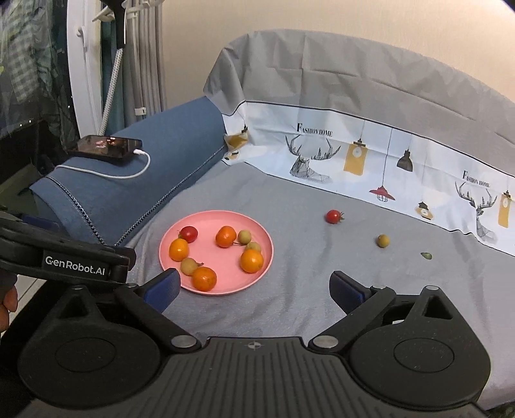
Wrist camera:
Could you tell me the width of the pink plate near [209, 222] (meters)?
Roughly 0.199m.

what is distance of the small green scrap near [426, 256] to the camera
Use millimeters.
Roughly 439mm.

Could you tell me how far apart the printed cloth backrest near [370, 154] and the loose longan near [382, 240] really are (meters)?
Roughly 0.347m.

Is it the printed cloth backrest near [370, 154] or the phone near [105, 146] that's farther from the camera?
The printed cloth backrest.

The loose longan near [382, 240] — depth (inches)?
Roughly 18.0in.

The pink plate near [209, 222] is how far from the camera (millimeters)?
Roughly 479mm.

